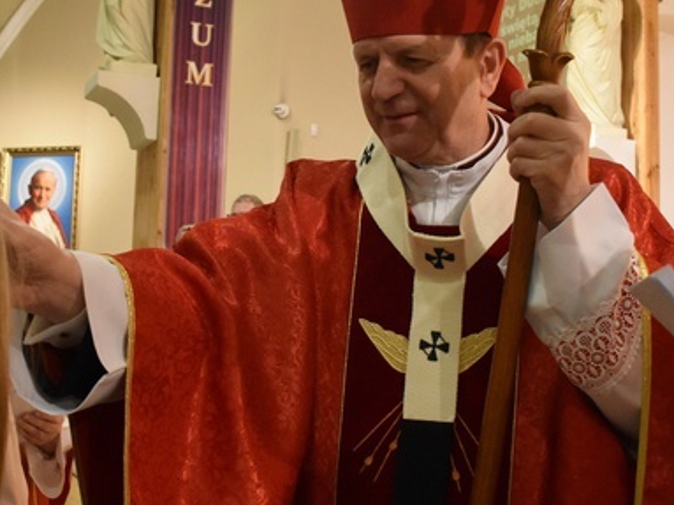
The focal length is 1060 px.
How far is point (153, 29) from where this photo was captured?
6681 mm

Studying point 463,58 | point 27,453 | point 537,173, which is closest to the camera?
point 537,173

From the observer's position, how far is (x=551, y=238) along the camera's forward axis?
159 cm

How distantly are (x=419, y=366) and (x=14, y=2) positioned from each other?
10.1 m

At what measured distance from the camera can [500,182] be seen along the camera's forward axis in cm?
185

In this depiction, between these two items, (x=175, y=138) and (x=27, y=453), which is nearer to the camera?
(x=27, y=453)

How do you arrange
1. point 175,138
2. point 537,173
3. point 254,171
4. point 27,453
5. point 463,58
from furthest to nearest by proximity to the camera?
point 254,171, point 175,138, point 27,453, point 463,58, point 537,173

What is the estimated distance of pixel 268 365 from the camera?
5.81 ft

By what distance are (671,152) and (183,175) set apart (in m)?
4.91

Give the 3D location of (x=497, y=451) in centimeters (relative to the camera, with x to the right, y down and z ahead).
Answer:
(24, 29, 157)

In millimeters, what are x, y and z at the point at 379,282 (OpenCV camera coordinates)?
(74, 52, 1871)

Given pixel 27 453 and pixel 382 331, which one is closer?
pixel 382 331

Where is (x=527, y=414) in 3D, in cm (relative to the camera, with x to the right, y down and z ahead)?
(30, 26, 168)

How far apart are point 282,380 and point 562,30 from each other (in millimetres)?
723

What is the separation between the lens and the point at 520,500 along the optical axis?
1.66 m

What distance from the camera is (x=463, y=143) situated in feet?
6.24

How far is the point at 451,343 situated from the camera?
5.84 feet

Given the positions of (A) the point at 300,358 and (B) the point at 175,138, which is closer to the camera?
(A) the point at 300,358

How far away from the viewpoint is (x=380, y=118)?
1.86 m

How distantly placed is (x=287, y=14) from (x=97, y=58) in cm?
238

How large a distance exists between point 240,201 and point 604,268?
552cm

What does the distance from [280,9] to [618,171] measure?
8130mm

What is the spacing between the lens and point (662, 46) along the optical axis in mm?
9385
